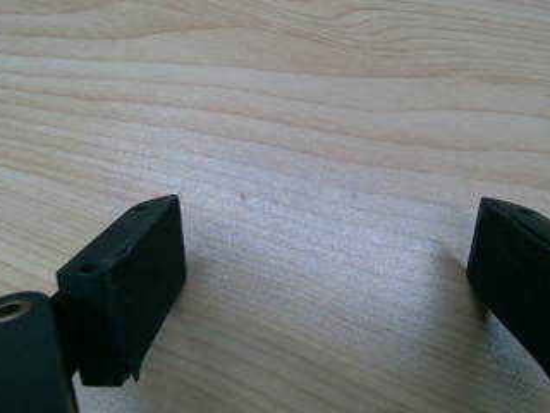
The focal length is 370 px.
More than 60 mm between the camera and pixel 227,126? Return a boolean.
True

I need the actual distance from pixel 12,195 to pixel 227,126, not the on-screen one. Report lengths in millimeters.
68 mm

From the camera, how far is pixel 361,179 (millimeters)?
114 mm

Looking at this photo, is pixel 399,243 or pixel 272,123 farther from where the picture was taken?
Pixel 272,123

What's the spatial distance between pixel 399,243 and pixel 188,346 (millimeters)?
62 mm

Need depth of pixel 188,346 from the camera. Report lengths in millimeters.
94 mm

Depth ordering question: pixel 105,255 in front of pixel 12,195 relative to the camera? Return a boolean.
True

